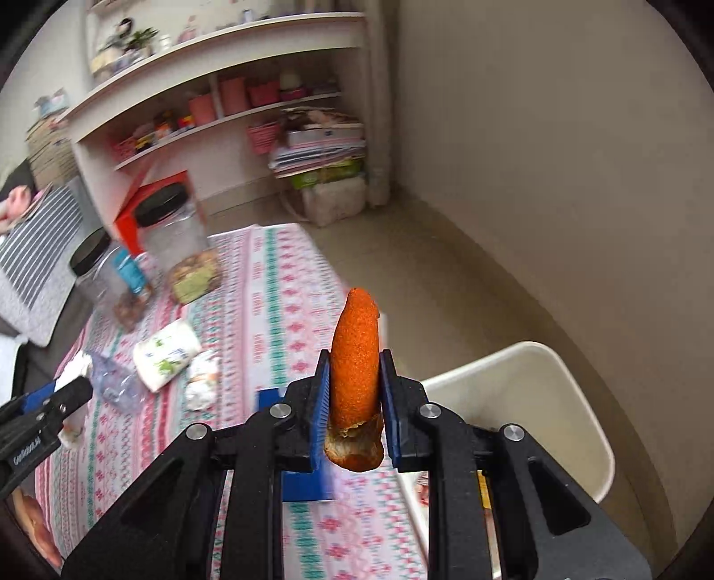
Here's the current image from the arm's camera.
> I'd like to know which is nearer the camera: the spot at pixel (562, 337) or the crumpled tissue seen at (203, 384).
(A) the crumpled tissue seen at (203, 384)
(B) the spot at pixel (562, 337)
A
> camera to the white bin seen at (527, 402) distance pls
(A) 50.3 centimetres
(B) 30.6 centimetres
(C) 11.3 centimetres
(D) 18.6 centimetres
B
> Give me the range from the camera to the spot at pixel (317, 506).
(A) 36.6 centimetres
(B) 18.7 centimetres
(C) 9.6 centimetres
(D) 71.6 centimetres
B
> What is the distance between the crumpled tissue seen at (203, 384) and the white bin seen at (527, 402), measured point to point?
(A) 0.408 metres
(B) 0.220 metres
A
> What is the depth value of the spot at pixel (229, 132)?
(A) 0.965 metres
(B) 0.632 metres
A
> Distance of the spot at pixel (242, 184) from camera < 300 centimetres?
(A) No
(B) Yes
B
